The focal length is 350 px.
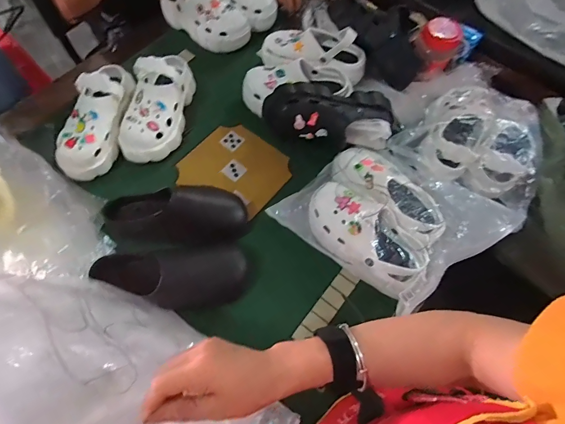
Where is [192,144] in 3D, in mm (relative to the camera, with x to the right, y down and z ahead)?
(-215, -161, 830)

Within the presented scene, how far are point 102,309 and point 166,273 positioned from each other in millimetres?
129

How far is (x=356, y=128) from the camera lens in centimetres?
72.7

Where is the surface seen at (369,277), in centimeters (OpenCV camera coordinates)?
(15.5, 11.8, 64.7)

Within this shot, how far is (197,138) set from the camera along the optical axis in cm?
83.7

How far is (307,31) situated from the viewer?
860 mm

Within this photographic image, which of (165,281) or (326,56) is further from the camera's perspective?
(326,56)

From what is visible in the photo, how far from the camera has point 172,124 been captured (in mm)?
763

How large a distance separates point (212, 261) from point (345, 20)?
645 mm

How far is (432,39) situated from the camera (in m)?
0.86

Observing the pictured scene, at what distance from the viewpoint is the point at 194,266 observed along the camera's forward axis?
23.46 inches

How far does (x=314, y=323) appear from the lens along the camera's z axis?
0.64 m

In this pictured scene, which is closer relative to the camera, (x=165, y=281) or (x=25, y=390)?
(x=25, y=390)

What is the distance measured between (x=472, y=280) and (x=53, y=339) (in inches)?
39.14

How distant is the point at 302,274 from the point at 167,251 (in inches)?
10.02

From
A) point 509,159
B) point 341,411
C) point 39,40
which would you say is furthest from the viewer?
point 39,40

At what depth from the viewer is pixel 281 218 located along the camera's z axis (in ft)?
2.34

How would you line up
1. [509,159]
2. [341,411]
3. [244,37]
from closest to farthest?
[341,411], [509,159], [244,37]

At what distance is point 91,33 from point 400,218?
48.56 inches

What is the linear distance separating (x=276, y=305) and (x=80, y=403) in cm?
36.7

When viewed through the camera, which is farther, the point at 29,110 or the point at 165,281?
the point at 29,110

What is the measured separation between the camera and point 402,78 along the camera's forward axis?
2.880 ft

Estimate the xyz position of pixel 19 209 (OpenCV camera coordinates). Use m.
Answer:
(-0.470, -0.005, 0.606)
